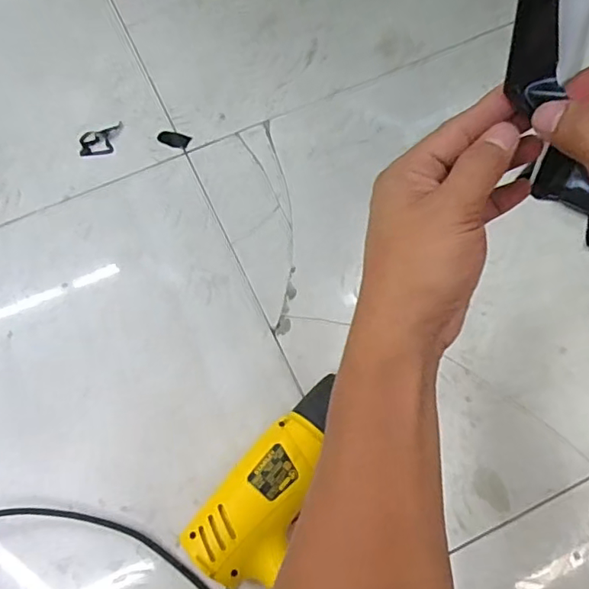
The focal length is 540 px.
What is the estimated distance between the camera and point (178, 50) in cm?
88.0

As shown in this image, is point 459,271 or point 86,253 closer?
point 459,271

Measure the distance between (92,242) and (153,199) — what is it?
0.102 metres

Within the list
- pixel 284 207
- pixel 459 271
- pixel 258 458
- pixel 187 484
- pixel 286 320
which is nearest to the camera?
pixel 459 271

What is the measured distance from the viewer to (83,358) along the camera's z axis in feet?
2.166

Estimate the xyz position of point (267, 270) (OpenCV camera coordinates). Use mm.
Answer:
(-35, -31, 702)

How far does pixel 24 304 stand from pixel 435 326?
608 millimetres

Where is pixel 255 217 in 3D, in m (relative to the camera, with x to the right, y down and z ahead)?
(-0.053, -0.105, 0.738)

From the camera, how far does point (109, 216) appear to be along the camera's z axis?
76.2 centimetres

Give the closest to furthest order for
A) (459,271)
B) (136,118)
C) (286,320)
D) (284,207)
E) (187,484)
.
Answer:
(459,271) < (187,484) < (286,320) < (284,207) < (136,118)

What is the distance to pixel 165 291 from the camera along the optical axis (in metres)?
0.701

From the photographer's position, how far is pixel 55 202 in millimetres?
767

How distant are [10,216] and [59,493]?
15.44 inches

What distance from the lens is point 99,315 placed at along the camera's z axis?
0.691m

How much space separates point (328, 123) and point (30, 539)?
65.0 centimetres

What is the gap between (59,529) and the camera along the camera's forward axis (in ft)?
1.900

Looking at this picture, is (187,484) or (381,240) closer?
(381,240)

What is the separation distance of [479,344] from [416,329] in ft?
1.322

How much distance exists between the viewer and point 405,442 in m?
0.246

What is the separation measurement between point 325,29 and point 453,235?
2.494 feet

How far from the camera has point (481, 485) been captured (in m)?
0.572

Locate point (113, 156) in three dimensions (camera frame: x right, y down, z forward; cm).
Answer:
(-26.7, -20.4, 80.0)

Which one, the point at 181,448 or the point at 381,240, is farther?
the point at 181,448
